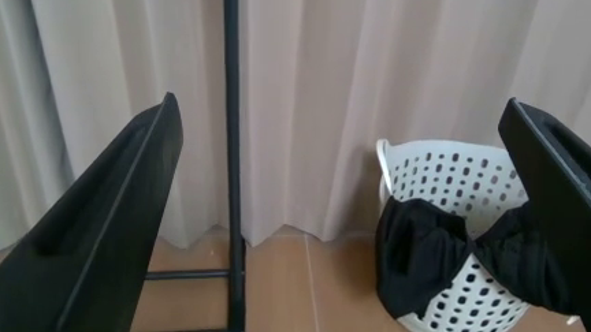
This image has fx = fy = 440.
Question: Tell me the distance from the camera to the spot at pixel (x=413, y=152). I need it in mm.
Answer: 1054

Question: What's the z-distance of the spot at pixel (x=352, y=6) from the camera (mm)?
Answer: 827

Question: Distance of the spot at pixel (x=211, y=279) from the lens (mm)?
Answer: 1092

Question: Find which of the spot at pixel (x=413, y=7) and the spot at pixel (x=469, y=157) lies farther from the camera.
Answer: spot at pixel (x=469, y=157)

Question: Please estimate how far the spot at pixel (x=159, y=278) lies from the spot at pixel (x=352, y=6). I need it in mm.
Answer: 751

